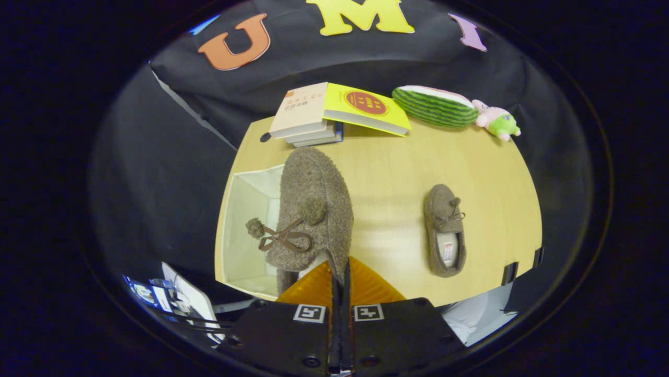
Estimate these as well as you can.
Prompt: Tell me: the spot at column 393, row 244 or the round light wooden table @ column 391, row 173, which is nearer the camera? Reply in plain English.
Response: Measured from the camera, the closer of the spot at column 393, row 244 and the round light wooden table @ column 391, row 173 is the spot at column 393, row 244.

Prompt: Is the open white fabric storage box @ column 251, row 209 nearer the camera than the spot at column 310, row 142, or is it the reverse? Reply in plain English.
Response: In this photo, of the open white fabric storage box @ column 251, row 209 and the spot at column 310, row 142, the one closer to the camera is the open white fabric storage box @ column 251, row 209.

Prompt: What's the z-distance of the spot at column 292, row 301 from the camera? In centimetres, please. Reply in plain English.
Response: From the viewpoint of this photo, the spot at column 292, row 301 is 7.7 cm away.

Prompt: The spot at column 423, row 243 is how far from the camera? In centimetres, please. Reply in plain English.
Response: The camera is separated from the spot at column 423, row 243 by 35.1 cm.

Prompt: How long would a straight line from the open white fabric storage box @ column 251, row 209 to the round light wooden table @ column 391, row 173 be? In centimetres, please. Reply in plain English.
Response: Measured in 3D, the distance from the open white fabric storage box @ column 251, row 209 to the round light wooden table @ column 391, row 173 is 38.6 cm.

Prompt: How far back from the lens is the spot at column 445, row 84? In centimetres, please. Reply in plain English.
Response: The spot at column 445, row 84 has a depth from the camera of 52.0 cm.

